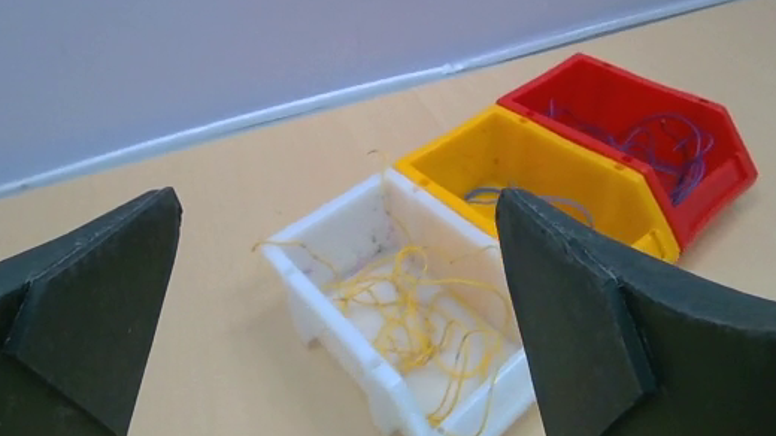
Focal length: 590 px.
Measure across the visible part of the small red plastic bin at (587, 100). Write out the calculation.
Physical size ~ 18.2 cm
Edge pixels: (559, 64), (732, 200)
Apparent size = sqrt((732 - 559)**2 + (200 - 64)**2) = 220 px
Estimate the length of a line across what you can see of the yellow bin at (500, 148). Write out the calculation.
Physical size ~ 19.2 cm
Edge pixels: (435, 141), (676, 256)
Apparent size = sqrt((676 - 435)**2 + (256 - 141)**2) = 267 px
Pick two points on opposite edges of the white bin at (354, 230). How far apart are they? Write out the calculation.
Physical size ~ 18.5 cm
Edge pixels: (324, 205), (511, 422)
Apparent size = sqrt((511 - 324)**2 + (422 - 205)**2) = 286 px
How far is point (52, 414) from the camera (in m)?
0.088
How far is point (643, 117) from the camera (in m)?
0.525
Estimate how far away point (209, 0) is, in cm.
59.1
